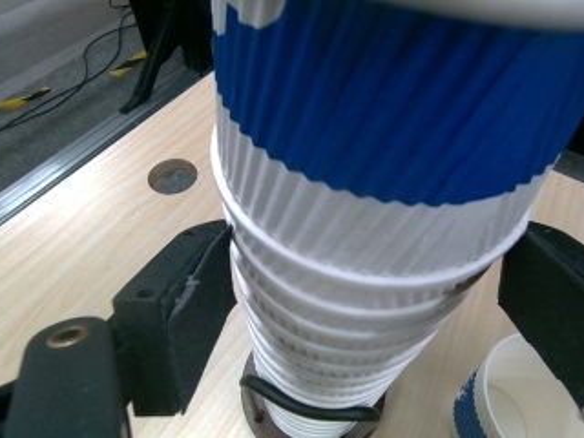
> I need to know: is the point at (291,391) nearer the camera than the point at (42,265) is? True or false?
true
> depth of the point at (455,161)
0.062 m
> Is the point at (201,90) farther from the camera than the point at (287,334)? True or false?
true
